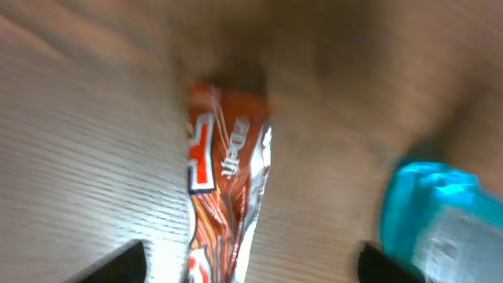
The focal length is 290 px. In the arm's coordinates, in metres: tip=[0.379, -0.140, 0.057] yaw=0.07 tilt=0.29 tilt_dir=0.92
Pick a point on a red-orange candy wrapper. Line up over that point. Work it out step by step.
Red-orange candy wrapper: pixel (228, 114)
Going straight down, the gripper lands at: (230, 206)
Gap right in the image: about 0.000 m
Gap up in the image: about 0.042 m
Image right, in the arm's axes = (cos(yaw), sin(yaw)) = (cos(0.07), sin(0.07)) = (0.998, 0.070)
Image up, in the arm's axes = (-sin(yaw), cos(yaw)) = (-0.070, 0.998)
Move = gap right * image right + gap up * image up = 0.000 * (0.998, 0.070) + 0.042 * (-0.070, 0.998) = (-0.003, 0.042) m
New position = tip + move = (0.379, -0.140) + (-0.003, 0.042) = (0.376, -0.098) m
Length of the move = sqrt((-0.003)^2 + 0.042^2) = 0.042 m
Lined up before the move (within 0.02 m)? 0.042 >= 0.02, so no
